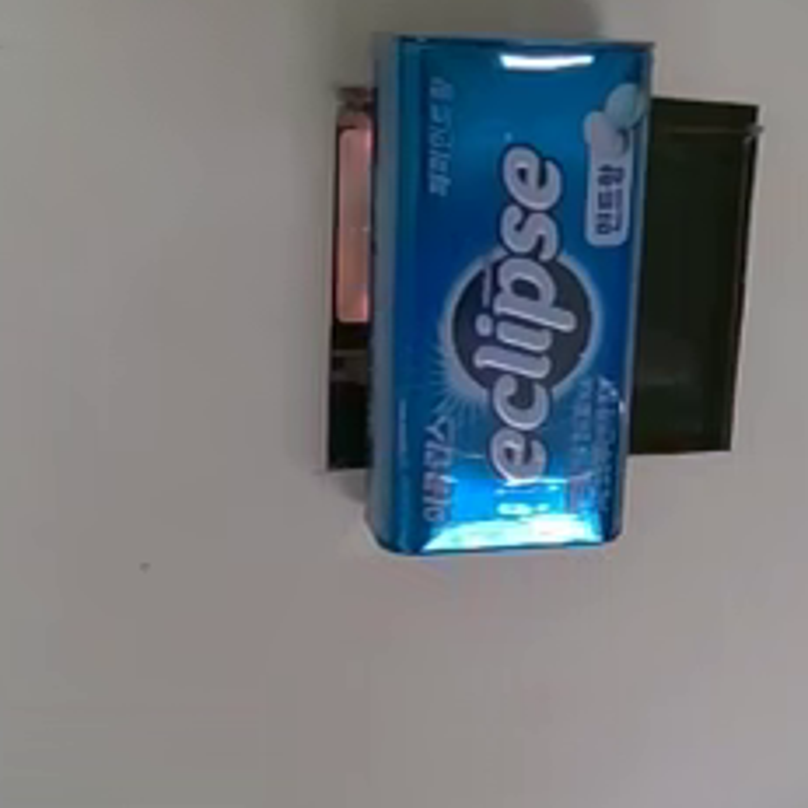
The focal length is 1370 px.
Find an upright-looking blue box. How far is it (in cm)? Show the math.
Position in the image: (508, 141)
Edge pixels: (497, 547), (514, 40)
Apparent size = sqrt((514 - 497)^2 + (547 - 40)^2) = 507 px
Real size: about 7.4 cm
Depth = focal length * real size / apparent size = 1370 * 7.4 / 507 = 20.0 cm
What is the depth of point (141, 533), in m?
0.214
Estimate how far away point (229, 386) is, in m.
0.212
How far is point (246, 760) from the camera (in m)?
0.228
